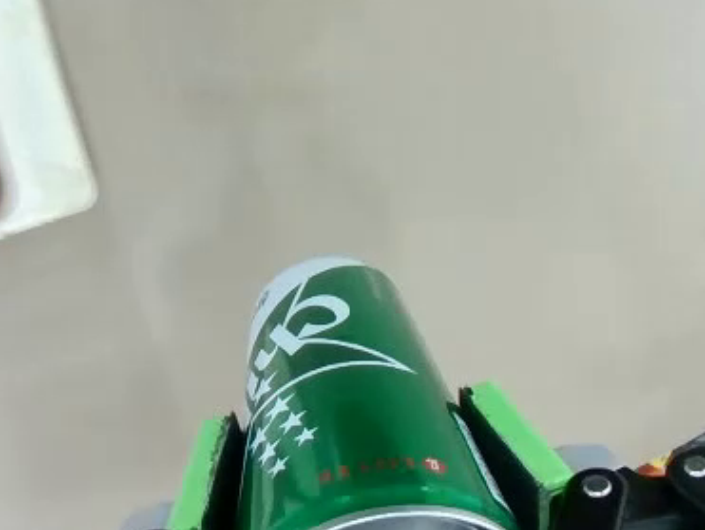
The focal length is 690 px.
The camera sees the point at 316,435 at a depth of 12.4 centimetres.
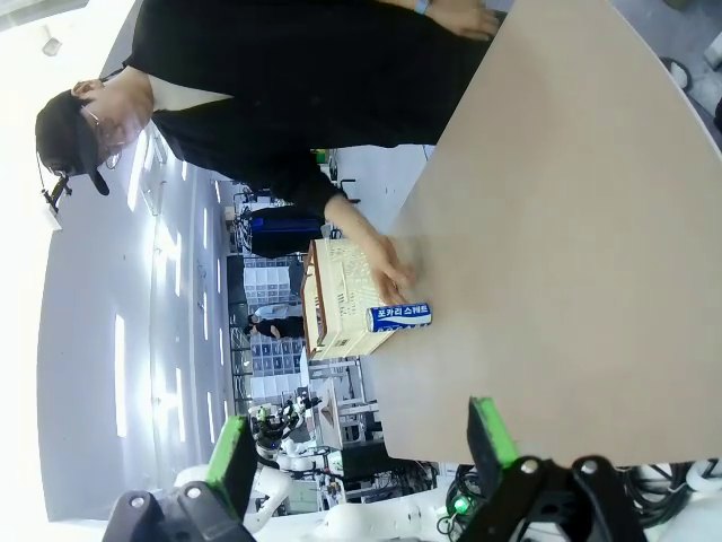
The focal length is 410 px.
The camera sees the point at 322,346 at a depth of 109.7 centimetres.
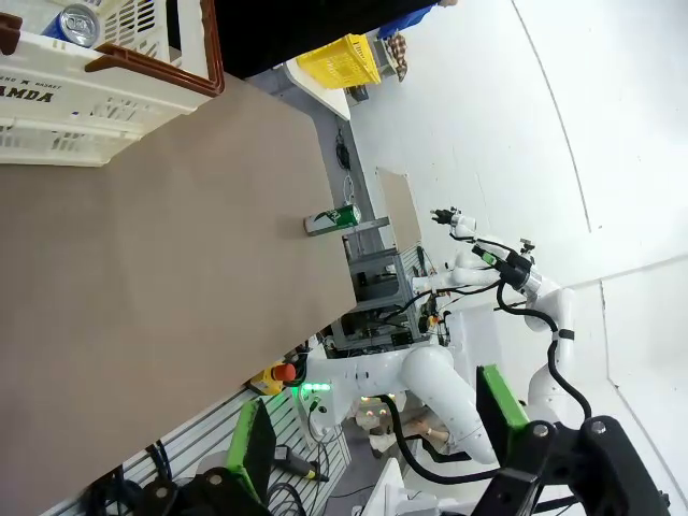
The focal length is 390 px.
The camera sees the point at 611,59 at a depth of 319.0 centimetres.
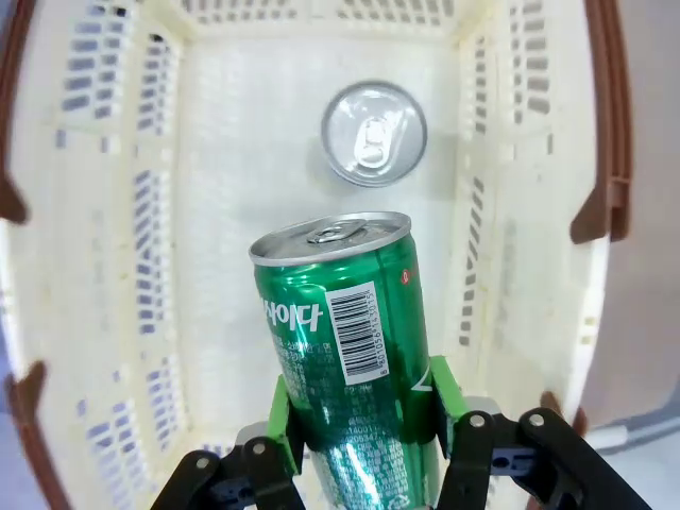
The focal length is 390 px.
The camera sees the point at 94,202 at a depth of 18.4 centimetres.
